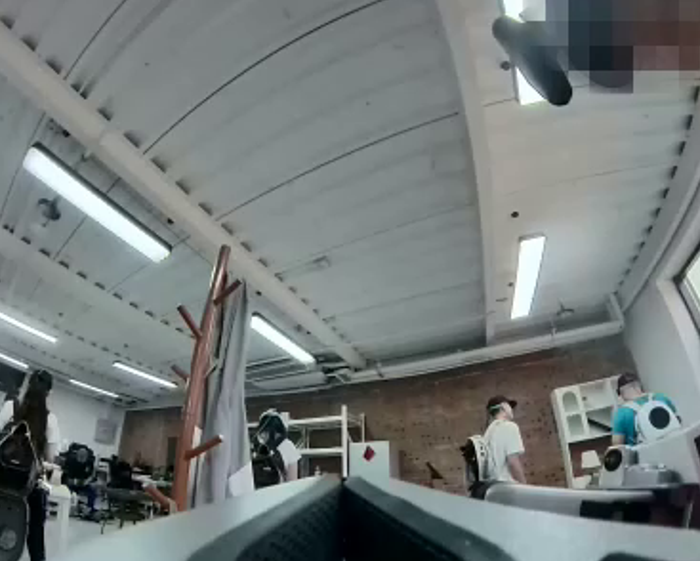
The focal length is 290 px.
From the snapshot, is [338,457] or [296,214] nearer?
[296,214]

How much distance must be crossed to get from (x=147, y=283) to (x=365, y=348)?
300.7cm

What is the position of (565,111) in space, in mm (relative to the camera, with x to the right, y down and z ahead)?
(1353, -1143, 1542)

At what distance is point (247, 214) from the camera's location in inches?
87.08

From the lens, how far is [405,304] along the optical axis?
329.2cm

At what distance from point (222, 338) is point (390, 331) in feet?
10.710

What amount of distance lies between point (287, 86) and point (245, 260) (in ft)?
4.722

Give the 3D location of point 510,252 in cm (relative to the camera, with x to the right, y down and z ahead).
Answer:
(153.0, -30.9, 261.6)

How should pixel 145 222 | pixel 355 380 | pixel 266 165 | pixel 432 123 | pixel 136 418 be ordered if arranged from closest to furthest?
pixel 432 123 → pixel 266 165 → pixel 145 222 → pixel 355 380 → pixel 136 418

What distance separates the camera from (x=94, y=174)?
5.578ft

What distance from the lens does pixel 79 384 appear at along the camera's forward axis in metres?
3.990

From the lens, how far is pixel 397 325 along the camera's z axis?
3.690m

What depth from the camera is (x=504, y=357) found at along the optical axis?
3707 millimetres

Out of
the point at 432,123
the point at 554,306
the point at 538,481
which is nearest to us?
the point at 432,123

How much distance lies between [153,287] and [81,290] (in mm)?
1037

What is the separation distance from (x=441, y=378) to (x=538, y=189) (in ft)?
9.307

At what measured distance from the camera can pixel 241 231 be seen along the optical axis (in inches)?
92.37

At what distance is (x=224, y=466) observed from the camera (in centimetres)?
50.9

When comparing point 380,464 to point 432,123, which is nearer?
point 432,123

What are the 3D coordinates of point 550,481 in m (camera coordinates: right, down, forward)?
(2.478, 2.302, 2.519)

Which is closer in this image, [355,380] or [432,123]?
[432,123]

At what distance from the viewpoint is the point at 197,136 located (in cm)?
167.2

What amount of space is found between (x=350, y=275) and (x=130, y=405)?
5.698 meters
